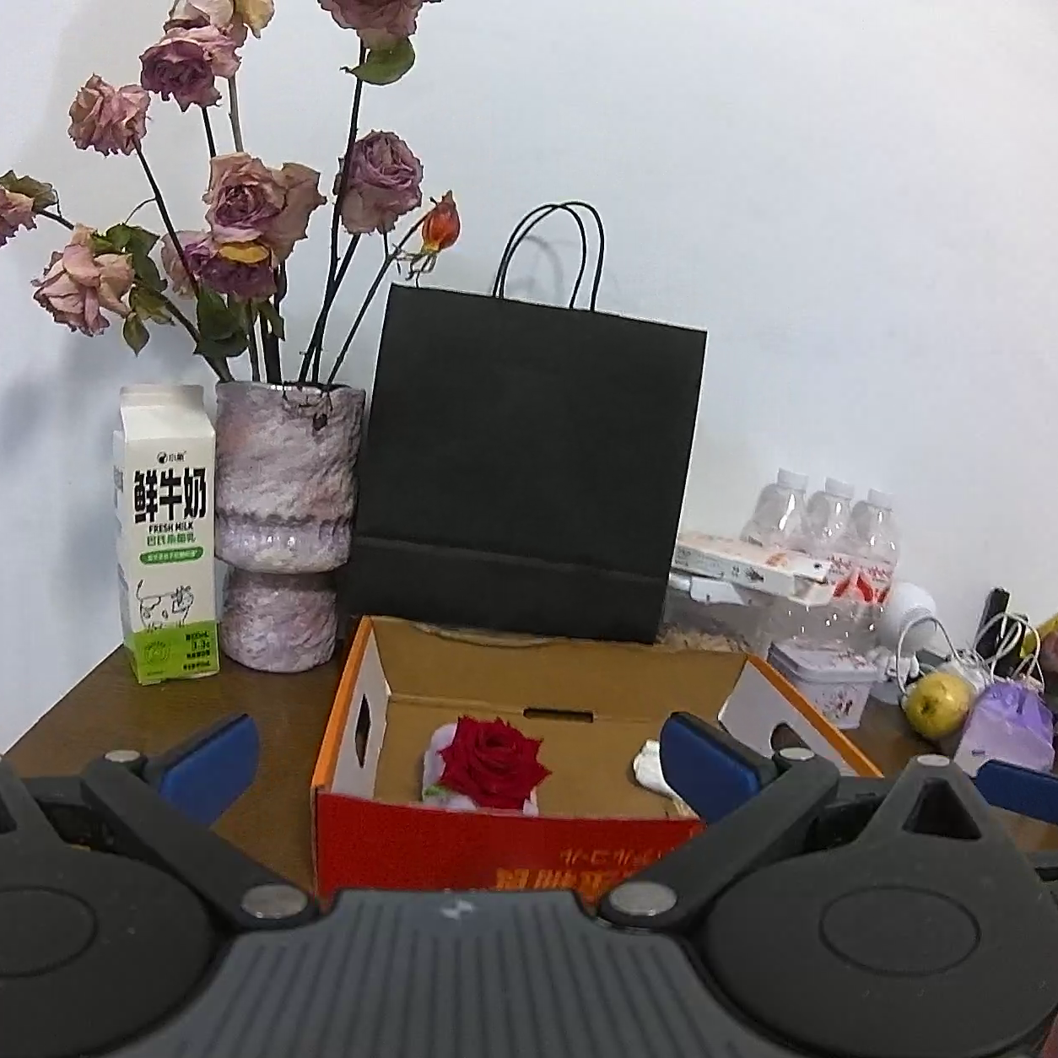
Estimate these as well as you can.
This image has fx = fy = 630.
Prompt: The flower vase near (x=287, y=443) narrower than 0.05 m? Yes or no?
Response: No

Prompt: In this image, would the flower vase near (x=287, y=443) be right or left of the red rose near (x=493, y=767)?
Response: Left

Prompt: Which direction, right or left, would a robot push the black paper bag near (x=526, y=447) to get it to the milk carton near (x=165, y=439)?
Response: Left

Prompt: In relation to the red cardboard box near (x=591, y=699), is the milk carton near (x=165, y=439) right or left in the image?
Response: Left

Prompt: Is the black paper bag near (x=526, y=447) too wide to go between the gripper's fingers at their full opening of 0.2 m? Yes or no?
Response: Yes

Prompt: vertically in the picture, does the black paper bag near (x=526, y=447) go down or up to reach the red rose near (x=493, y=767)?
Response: Down

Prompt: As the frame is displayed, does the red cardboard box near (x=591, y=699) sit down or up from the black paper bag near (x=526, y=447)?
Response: Down

